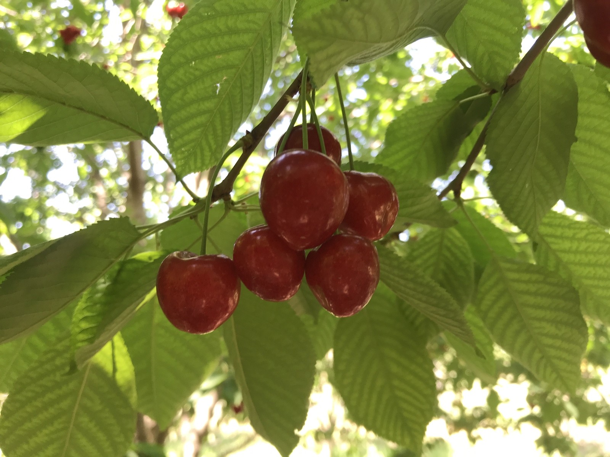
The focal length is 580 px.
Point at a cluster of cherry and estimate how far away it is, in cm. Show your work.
Pixel: (286, 237)
Endpoints: (167, 318), (387, 181)
Apparent size = √((387 − 167)² + (318 − 181)²) = 259 px
True size ≈ 6.6 cm
Distance from the camera = focal length × true size / apparent size = 580 × 6.6 / 259 = 14.8 cm
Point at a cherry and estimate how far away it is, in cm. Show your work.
Pixel: (303, 198)
Endpoints: (298, 149), (308, 248)
Apparent size = √((308 − 298)² + (248 − 149)²) = 100 px
True size ≈ 2.3 cm
Distance from the camera = focal length × true size / apparent size = 580 × 2.3 / 100 = 13.3 cm
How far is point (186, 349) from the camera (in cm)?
20.6
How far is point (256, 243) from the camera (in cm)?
14.9
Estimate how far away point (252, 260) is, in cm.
14.8
